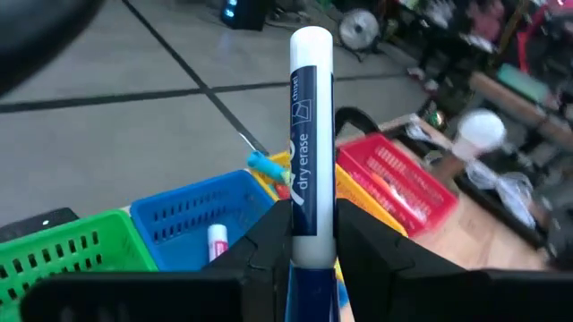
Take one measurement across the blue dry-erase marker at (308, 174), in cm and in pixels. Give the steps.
True size ≈ 1.5 cm
Opposite edges: (291, 174), (333, 174)
Size in the image = 333 − 291 = 42 px
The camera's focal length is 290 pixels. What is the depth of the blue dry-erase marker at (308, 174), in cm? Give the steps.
Depth = focal length × true size ÷ size in the image = 290 × 1.5 ÷ 42 = 10.4 cm
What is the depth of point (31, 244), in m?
0.18
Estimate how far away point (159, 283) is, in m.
0.04
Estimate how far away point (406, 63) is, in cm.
435.2
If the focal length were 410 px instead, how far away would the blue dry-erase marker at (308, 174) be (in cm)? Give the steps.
Depth = focal length × true size ÷ size in the image = 410 × 1.5 ÷ 42 = 14.6 cm
